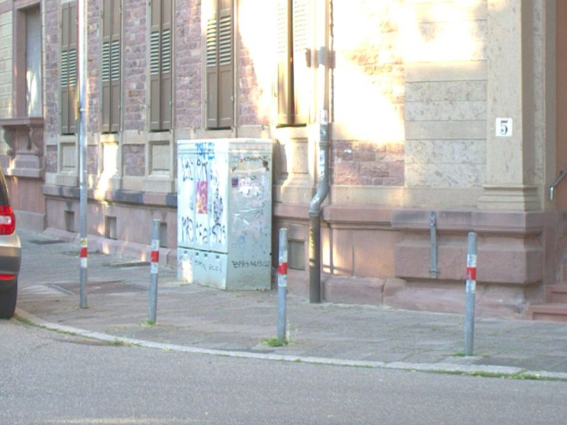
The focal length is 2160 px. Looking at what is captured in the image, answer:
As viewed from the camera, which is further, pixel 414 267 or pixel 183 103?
pixel 183 103

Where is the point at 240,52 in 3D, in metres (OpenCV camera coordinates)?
(-0.50, -1.86, 25.28)

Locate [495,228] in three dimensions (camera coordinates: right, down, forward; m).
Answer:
(1.64, 0.12, 16.77)

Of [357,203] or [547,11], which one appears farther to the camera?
[357,203]

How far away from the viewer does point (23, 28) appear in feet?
126

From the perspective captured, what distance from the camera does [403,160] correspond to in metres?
21.0

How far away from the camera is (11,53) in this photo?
4025 centimetres

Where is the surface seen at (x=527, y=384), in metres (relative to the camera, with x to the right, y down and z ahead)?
(1.45, 1.02, 12.89)

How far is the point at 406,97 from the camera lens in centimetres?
2101

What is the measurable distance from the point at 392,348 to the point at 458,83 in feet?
16.3

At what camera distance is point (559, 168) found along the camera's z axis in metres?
19.9

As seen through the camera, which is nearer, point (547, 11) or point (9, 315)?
point (9, 315)

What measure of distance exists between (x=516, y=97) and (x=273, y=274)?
11.5 ft

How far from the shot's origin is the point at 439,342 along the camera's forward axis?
16530 millimetres

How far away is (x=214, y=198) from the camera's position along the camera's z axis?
24192mm

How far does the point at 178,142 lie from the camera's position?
28261mm

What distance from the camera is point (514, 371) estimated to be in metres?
13.8

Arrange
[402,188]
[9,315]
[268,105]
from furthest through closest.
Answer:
[268,105]
[402,188]
[9,315]

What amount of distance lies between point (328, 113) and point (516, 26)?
300 centimetres

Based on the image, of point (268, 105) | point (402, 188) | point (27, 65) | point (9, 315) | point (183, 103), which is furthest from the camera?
point (27, 65)

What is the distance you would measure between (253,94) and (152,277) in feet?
11.5

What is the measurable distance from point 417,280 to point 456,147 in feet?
4.41

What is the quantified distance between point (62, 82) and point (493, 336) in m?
19.4
